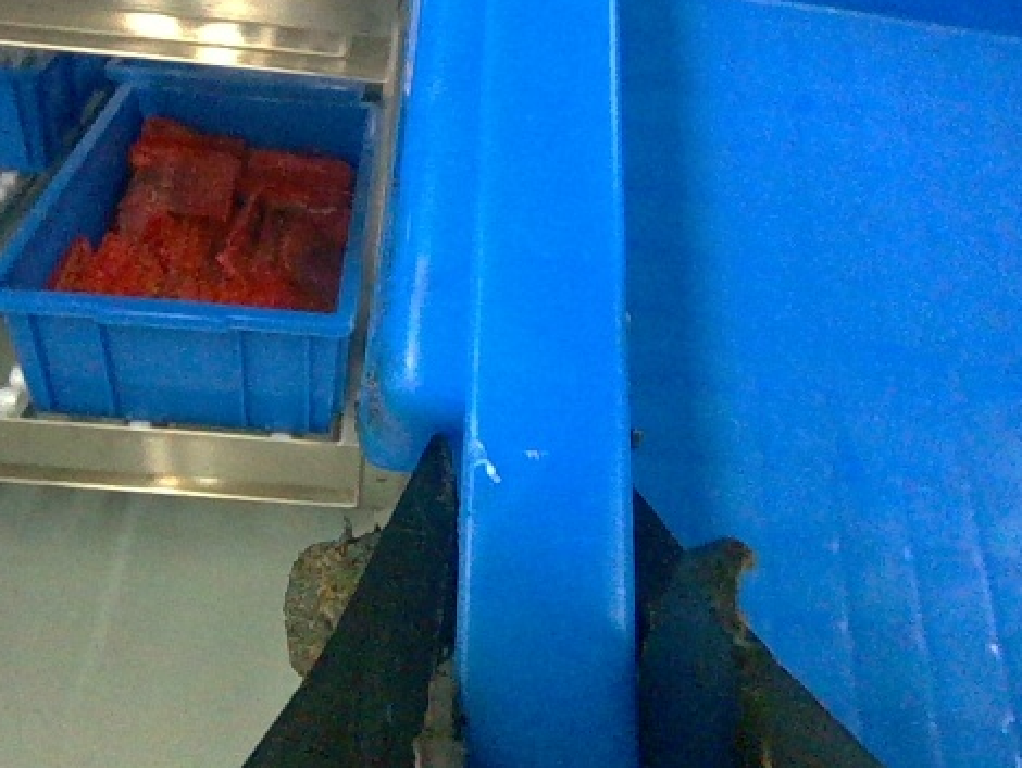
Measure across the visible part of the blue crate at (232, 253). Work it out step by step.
Real size ≈ 34.7 cm
Edge pixels: (19, 233), (361, 266)
Size in pixels = √((361 - 19)² + (266 - 233)²) = 344 px
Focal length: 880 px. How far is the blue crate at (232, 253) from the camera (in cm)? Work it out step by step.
Distance = focal length · real size / size in pixels = 880 · 34.7 / 344 = 88.8 cm
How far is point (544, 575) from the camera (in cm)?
7.1
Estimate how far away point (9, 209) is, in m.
1.160
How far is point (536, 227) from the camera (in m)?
0.084
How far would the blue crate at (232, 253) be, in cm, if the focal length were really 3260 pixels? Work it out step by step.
Distance = focal length · real size / size in pixels = 3260 · 34.7 / 344 = 328.8 cm
